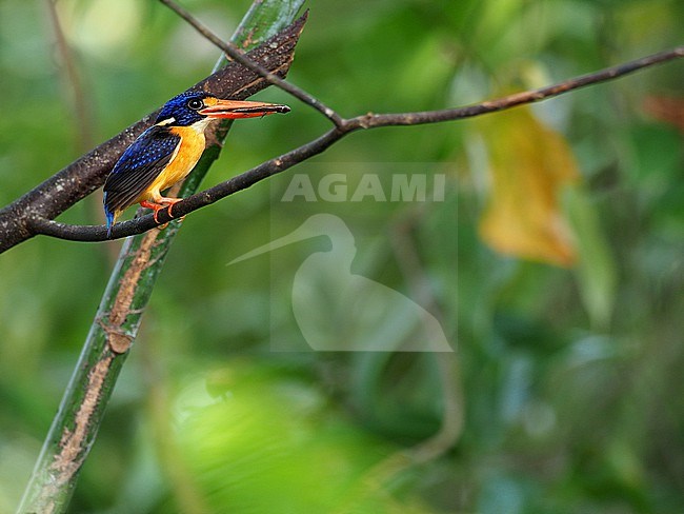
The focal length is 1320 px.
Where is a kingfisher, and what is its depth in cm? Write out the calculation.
Position in the image: (171, 152)
Edge pixels: (105, 206), (248, 101)
Size in the image = sqrt((248 - 105)^2 + (206 - 101)^2) = 177 px
True size: about 7.8 cm
Distance = focal length * true size / size in the image = 1320 * 7.8 / 177 = 58.2 cm
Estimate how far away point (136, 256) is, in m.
0.654
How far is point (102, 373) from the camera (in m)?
0.675
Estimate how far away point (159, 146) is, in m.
0.576
